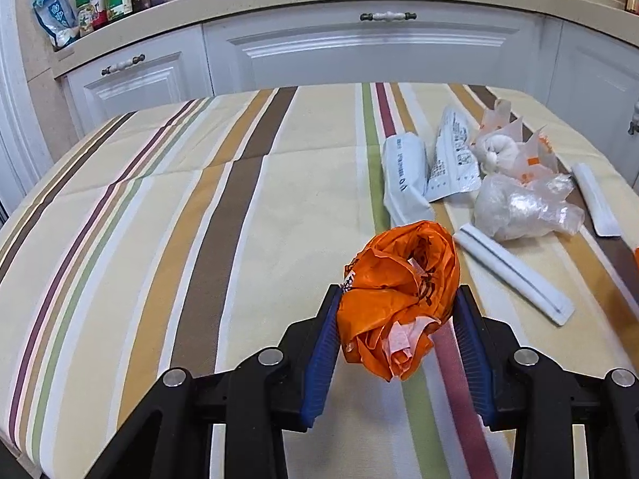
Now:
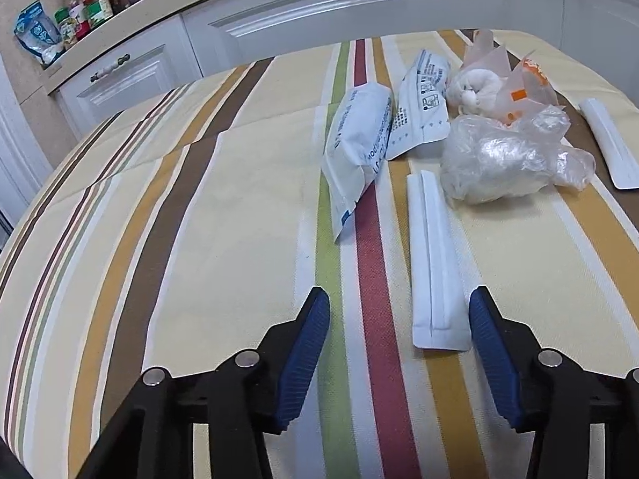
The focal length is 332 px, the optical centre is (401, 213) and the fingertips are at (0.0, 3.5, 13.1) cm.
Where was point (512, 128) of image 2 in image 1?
[529, 187]
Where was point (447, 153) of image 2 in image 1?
[479, 201]
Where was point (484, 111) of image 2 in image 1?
[502, 170]
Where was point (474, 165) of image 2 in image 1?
[505, 213]
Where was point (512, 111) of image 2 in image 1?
[526, 173]
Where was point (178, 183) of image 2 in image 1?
[226, 197]
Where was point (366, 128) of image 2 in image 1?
[417, 175]
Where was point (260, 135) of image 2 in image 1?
[307, 165]
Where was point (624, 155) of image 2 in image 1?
[604, 210]
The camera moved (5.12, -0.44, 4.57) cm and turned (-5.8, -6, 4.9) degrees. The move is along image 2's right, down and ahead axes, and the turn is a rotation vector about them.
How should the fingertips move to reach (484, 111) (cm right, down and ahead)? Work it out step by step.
Match in image 1: (502, 170)
Lens distortion: small
Without the rotation = (502, 170) rotated by (5.8, 6, -4.9) degrees = (538, 122)
Parallax in x = 538 - 484 = 54 px
Pixels from centre = 538 - 401 = 137 px
Depth = (focal length × move right - pixels from centre × move ahead) / parallax = (332 × 5.12 - 137 × 4.57) / 54 = (1699.84 - 626.09) / 54 = 1073.75 / 54 = 19.9 cm
Right of the camera ≈ 5.2 cm
Down from the camera ≈ -6.4 cm
From the fingertips = (right, down, depth) - fingertips = (5.2, -6.4, 19.9) - (0.0, 3.5, 13.1) = (5.2, -9.9, 6.8) cm
If I closed now, would that point be between the fingertips? no
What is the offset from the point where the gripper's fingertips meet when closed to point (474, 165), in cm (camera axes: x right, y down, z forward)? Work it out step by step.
Match in image 1: (505, 213)
Lens distortion: small
Without the rotation = (505, 213) rotated by (5.8, 6, -4.9) degrees = (544, 168)
Parallax in x = 544 - 474 = 70 px
Pixels from centre = 544 - 401 = 143 px
Depth = (focal length × move right - pixels from centre × move ahead) / parallax = (332 × 5.12 - 143 × 4.57) / 70 = (1699.84 - 653.51) / 70 = 1046.33 / 70 = 14.9 cm
Right of the camera = (x - centre x) × depth / focal length = (474 - 401) × 14.9 / 332 = 3.3 cm
Down from the camera = (y - centre y) × depth / focal length = (165 - 213) × 14.9 / 332 = -2.2 cm
From the fingertips = (right, down, depth) - fingertips = (3.3, -2.2, 14.9) - (0.0, 3.5, 13.1) = (3.3, -5.7, 1.8) cm
If I closed now, would that point be between the fingertips? no
